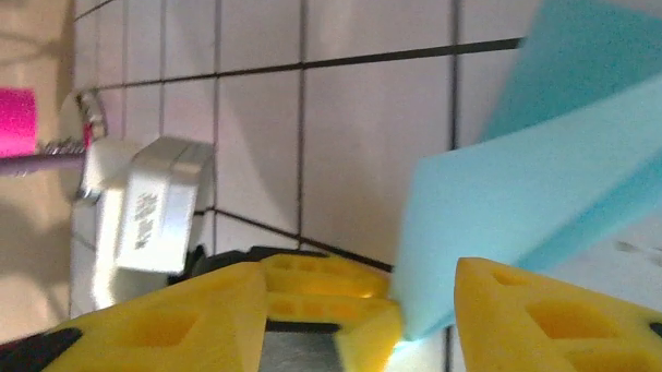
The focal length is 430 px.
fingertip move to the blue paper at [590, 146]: Right: 7.9 centimetres, up: 0.2 centimetres, forward: 5.7 centimetres.
